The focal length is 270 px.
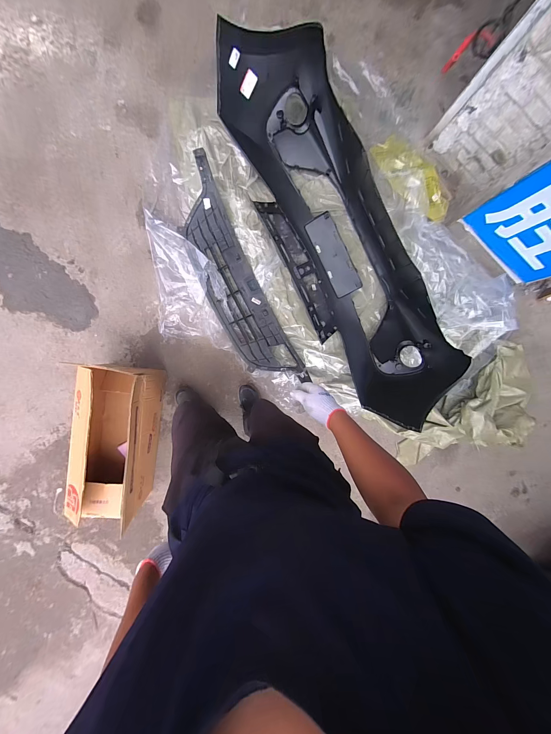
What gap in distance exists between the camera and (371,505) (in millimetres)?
474

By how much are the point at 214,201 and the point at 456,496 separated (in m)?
2.15

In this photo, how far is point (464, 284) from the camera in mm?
1551

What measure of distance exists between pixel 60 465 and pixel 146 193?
56.59 inches

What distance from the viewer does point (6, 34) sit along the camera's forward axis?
1.12 m

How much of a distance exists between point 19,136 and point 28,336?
0.88m

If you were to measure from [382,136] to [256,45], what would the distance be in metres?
0.77

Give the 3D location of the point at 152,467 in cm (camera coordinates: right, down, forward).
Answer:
(-64.5, 52.6, 140.9)

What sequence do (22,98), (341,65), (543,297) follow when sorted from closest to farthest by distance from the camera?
1. (22,98)
2. (341,65)
3. (543,297)

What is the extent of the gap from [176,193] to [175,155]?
17.5cm

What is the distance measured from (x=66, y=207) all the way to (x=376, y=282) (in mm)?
1603

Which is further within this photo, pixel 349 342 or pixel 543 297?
pixel 543 297

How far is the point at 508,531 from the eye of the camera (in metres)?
1.67

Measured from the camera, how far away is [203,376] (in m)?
1.44

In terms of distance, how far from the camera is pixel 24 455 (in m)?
1.35

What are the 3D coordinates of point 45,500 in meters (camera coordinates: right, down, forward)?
(-1.173, 0.683, 1.372)

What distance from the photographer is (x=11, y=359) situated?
4.229ft

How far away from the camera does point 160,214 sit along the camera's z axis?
1.33 m

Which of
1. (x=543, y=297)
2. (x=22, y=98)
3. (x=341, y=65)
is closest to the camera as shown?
(x=22, y=98)

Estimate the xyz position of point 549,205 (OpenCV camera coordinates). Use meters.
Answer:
(1.126, -0.666, 1.104)

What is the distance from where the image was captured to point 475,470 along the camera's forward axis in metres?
1.66

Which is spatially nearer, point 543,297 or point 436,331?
point 436,331
